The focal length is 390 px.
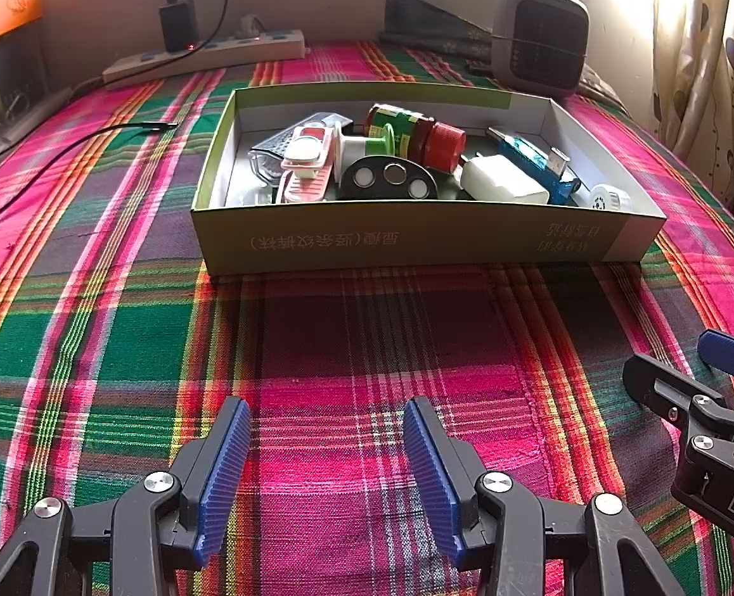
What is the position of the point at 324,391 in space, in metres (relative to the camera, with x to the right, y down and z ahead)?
(-0.014, 0.032, 0.131)

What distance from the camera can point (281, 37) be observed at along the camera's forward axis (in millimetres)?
382

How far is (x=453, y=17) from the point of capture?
424 mm

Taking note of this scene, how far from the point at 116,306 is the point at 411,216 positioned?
0.131 meters

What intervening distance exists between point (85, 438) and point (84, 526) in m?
0.067

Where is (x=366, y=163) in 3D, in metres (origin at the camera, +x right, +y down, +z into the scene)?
(0.000, -0.065, 0.181)

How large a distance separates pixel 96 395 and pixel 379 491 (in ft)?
0.357

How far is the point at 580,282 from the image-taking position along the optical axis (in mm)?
177

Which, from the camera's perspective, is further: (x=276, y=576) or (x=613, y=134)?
(x=613, y=134)

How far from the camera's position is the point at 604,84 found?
1.435 feet

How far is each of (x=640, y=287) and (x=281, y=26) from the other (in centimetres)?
53.3

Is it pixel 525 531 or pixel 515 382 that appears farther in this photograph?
pixel 515 382

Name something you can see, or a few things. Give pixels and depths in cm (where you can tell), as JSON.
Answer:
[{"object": "blue usb stick", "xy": [535, 159], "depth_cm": 20.7}, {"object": "red cap", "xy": [445, 148], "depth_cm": 20.3}, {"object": "white plug-in charger block", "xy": [500, 181], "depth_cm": 18.8}, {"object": "pink ribbed plastic clip", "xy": [307, 175]}]

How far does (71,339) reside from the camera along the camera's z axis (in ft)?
0.435

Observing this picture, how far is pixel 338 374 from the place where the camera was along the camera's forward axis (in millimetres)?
136

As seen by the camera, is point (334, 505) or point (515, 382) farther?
point (515, 382)

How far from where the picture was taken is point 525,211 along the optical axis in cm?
15.3

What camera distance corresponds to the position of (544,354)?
0.484 ft
